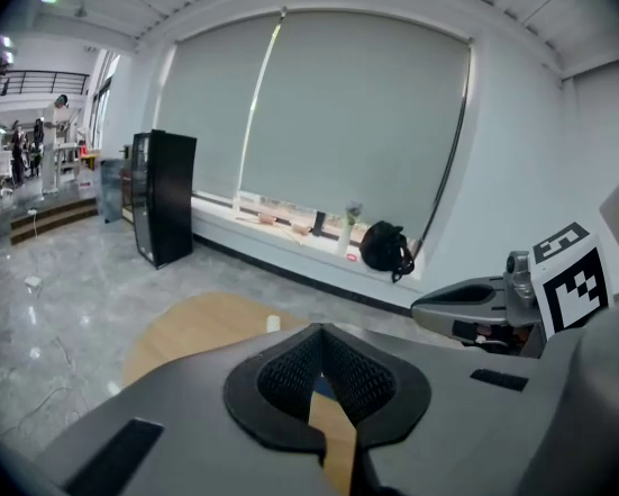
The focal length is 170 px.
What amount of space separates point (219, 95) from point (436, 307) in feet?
7.275

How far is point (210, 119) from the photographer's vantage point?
4.503 feet

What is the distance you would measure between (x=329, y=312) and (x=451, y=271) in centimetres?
99.1

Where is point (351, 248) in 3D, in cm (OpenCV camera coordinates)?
(36.0, 0.1, 144.8)

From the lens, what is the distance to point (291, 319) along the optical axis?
55.5cm

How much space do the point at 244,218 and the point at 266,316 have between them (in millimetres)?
1222

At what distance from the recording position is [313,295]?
1.401 m

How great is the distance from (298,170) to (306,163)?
0.088m

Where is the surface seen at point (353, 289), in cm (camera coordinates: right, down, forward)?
(35.9, 34.6, 136.0)

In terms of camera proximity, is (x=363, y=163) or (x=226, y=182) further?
(x=226, y=182)

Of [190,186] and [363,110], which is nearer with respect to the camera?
[363,110]

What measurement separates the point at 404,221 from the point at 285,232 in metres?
0.999

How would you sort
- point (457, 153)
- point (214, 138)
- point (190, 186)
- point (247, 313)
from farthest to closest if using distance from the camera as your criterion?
point (214, 138)
point (190, 186)
point (457, 153)
point (247, 313)

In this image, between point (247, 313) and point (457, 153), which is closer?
point (247, 313)

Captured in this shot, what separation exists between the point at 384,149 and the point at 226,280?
1.609 metres

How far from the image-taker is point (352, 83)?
964 mm

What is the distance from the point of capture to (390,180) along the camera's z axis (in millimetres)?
1170

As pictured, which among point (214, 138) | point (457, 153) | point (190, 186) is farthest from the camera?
point (214, 138)

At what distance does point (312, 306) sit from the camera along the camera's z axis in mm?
1278

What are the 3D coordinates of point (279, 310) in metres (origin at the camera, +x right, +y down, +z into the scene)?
(-0.108, 0.224, 0.586)

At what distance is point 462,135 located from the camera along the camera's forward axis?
0.847 meters

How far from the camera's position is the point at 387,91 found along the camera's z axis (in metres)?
0.919

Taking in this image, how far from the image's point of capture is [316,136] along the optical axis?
1200 millimetres
